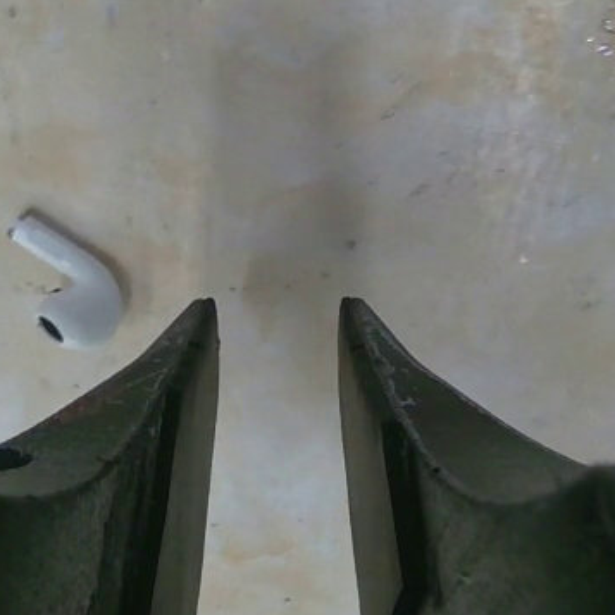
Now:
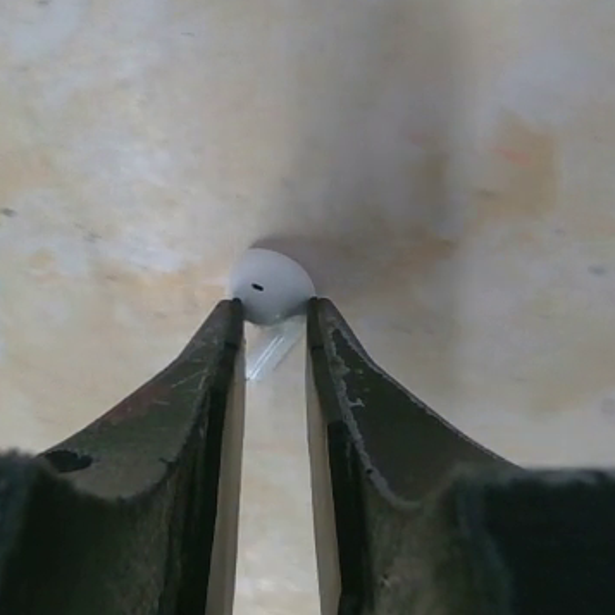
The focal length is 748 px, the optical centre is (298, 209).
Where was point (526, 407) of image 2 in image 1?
out of view
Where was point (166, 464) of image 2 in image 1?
on the gripper
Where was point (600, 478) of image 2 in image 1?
on the gripper
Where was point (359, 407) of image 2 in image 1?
on the gripper
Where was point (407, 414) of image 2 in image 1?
on the gripper
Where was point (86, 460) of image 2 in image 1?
on the gripper
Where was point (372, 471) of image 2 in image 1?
on the gripper
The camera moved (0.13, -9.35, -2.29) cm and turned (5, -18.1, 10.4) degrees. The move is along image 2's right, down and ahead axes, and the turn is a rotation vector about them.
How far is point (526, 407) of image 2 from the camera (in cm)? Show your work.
Match in image 1: out of view, so can't triangulate
Estimated depth ≈ 15.0 cm
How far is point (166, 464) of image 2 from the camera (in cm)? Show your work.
Match in image 1: it moves with the camera, so can't triangulate
Estimated depth ≈ 7.1 cm
